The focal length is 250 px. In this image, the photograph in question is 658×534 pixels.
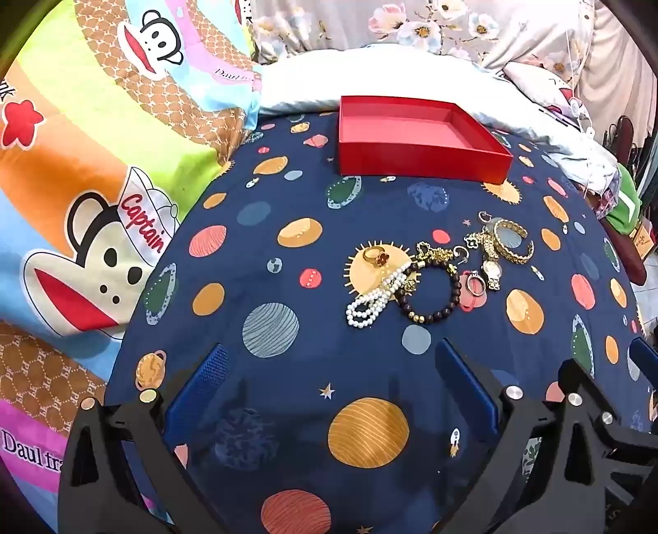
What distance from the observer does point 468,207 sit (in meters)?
0.269

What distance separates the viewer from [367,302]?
8.08 inches

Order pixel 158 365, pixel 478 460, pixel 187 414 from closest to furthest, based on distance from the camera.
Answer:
pixel 187 414
pixel 478 460
pixel 158 365

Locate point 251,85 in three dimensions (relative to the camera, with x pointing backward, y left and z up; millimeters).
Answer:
(-473, 188, 438)

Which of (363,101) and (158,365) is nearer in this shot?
(158,365)

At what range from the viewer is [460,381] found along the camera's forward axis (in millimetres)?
84

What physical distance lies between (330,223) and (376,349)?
0.139 metres

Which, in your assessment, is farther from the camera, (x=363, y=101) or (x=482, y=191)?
(x=363, y=101)

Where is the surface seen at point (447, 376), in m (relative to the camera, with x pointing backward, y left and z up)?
(-0.097, -0.053, -0.049)

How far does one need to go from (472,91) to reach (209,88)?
2.437ft

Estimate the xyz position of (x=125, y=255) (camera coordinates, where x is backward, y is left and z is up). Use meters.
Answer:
(-0.225, 0.238, 0.014)

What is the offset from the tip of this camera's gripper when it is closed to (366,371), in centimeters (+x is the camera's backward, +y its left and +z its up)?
(-4.1, -2.7, -4.1)

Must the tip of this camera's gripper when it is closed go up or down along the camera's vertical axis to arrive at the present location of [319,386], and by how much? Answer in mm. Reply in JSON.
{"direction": "down", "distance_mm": 51}

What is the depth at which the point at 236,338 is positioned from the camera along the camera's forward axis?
0.192 metres

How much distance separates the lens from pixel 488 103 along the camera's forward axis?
18.97 inches

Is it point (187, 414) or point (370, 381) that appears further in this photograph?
point (370, 381)

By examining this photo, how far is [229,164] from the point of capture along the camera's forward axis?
14.81 inches

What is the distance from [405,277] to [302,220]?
4.97 inches

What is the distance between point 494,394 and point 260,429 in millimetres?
152

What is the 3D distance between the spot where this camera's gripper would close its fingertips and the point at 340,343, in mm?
61

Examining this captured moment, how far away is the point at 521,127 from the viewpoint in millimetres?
413

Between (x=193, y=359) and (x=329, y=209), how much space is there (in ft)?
0.674

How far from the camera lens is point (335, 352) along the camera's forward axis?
18.2 centimetres

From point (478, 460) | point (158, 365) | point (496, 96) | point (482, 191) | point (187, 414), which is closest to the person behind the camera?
point (187, 414)

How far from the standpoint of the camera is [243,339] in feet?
0.627

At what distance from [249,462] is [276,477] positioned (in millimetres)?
23

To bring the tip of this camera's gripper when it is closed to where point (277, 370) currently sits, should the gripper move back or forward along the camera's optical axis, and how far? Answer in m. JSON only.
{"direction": "forward", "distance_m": 0.045}
